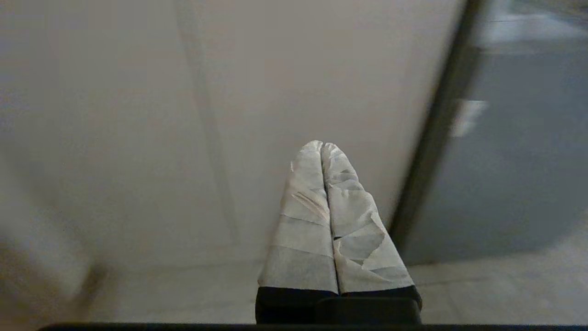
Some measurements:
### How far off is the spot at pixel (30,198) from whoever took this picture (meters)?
Around 0.83 m

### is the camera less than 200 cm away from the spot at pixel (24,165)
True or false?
True

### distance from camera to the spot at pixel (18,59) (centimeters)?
Around 57 cm

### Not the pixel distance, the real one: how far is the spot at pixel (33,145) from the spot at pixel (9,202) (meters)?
Around 0.19 m

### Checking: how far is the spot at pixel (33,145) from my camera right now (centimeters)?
Around 71 cm

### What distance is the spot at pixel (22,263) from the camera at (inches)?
Around 31 in

